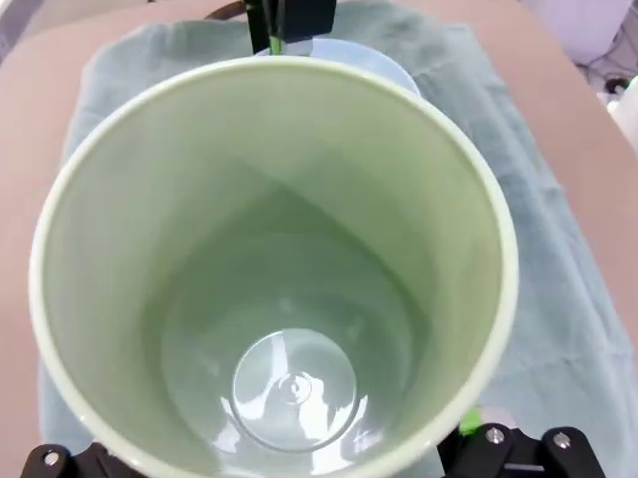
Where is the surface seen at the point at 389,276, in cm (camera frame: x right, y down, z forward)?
(2.3, 1.2, 14.3)

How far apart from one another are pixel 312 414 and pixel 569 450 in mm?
103

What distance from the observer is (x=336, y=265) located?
15.3cm

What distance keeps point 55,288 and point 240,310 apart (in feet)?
0.30

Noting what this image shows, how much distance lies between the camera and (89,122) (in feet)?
0.94

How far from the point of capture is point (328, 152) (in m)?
0.12

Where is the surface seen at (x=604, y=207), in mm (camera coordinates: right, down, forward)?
(214, -25, 284)

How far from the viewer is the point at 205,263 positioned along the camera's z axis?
0.451ft

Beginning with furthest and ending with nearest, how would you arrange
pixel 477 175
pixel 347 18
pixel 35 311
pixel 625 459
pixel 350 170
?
pixel 347 18 → pixel 625 459 → pixel 350 170 → pixel 477 175 → pixel 35 311

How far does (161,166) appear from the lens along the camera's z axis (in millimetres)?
106

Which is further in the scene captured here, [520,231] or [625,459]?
[520,231]

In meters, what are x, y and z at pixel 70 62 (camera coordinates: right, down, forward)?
(-0.241, -0.170, 0.356)

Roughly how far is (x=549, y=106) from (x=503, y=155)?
10.7cm

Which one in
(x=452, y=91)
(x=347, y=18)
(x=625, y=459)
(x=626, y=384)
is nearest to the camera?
(x=625, y=459)

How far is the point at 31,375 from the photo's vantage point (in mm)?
211

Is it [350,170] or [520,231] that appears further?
[520,231]

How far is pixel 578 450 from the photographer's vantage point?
0.08m

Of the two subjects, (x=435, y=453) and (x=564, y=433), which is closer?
(x=564, y=433)

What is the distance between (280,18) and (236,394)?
0.563ft

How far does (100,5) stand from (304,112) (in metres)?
2.68

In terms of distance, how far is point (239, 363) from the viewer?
0.17m

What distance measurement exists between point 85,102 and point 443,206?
0.30 metres

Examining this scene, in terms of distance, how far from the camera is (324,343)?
0.580 feet
